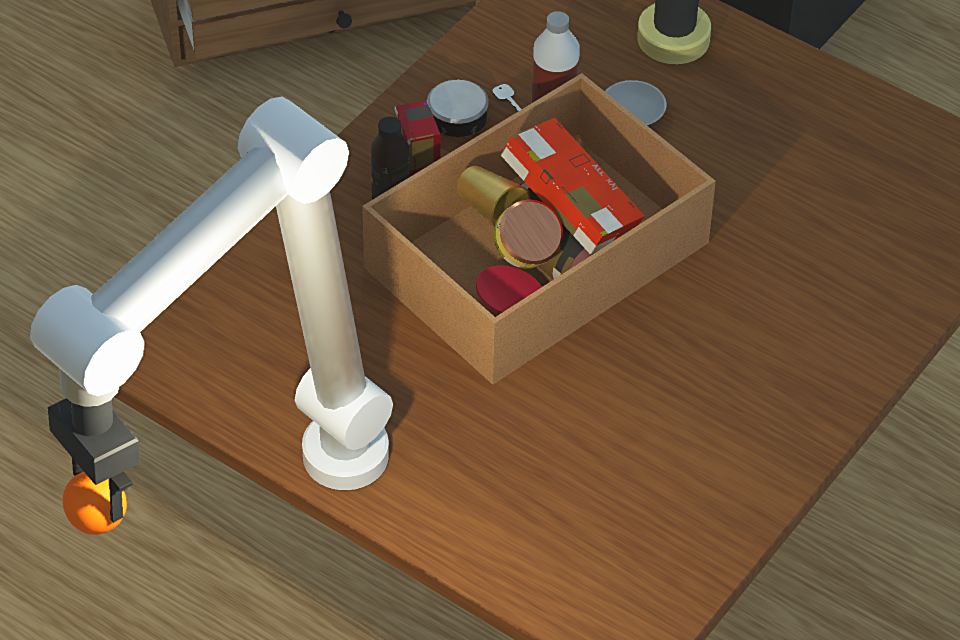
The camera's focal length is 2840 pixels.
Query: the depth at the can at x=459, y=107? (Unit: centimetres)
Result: 389cm
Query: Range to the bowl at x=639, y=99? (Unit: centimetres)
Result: 395cm
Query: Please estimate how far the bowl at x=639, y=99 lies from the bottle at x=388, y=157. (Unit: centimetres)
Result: 42cm
